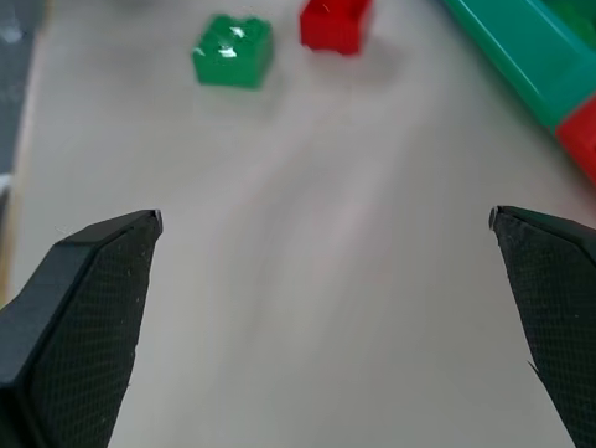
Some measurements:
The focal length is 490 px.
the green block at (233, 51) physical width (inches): 1.5
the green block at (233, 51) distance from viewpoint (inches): 9.1
